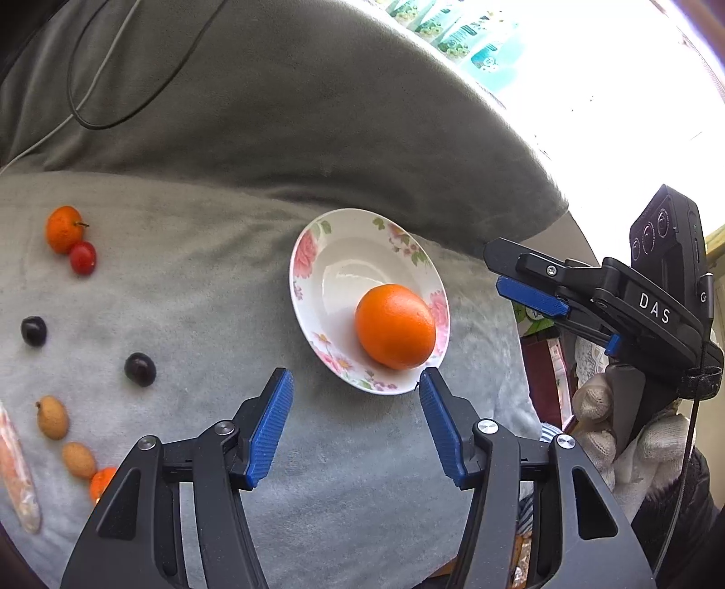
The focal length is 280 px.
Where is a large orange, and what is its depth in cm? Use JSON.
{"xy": [395, 325], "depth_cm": 20.4}
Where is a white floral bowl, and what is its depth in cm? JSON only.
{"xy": [317, 254], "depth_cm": 23.8}
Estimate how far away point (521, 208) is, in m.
0.35
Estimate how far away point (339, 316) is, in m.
0.24
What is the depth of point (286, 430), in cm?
18.6
